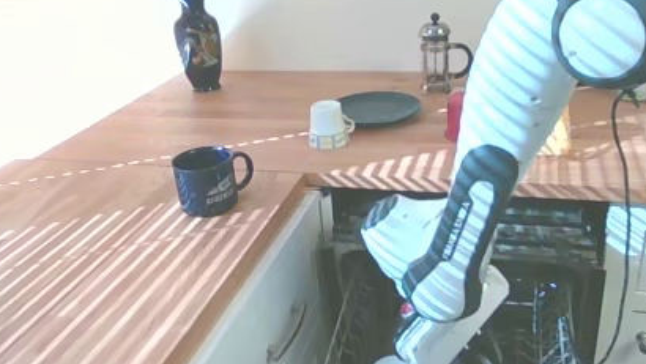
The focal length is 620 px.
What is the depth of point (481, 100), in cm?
67.1
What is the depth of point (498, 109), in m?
0.659
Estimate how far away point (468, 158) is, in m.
0.675
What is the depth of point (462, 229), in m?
0.699
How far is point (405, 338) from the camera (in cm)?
89.4
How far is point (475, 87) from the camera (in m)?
0.681
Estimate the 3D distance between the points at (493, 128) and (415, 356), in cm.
39.1
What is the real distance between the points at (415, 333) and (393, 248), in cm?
14.6
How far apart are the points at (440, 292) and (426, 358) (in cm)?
20.5
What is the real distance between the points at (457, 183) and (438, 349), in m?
0.329
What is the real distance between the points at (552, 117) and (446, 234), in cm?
17.4
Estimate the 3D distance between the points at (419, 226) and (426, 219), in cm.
1.4
